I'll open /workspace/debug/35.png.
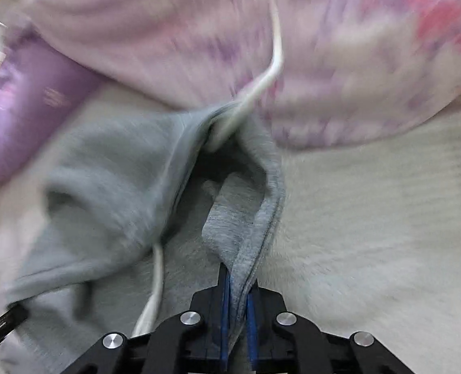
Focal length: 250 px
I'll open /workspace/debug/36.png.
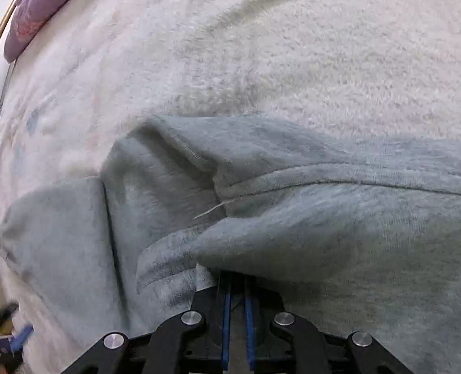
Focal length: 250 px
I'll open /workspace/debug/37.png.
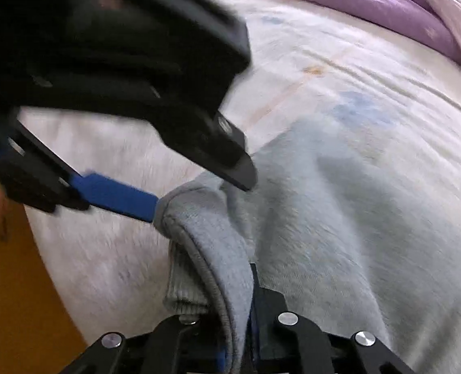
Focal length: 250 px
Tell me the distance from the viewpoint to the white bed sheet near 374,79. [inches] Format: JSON {"estimate_in": 13.3}
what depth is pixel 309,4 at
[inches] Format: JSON {"estimate_in": 22.2}
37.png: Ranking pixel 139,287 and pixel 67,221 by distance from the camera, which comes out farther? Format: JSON {"estimate": "pixel 67,221"}
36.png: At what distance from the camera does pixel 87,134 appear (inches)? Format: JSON {"estimate_in": 8.2}
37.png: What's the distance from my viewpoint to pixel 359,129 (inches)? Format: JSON {"estimate_in": 10.7}
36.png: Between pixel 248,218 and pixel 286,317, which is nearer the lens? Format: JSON {"estimate": "pixel 286,317"}
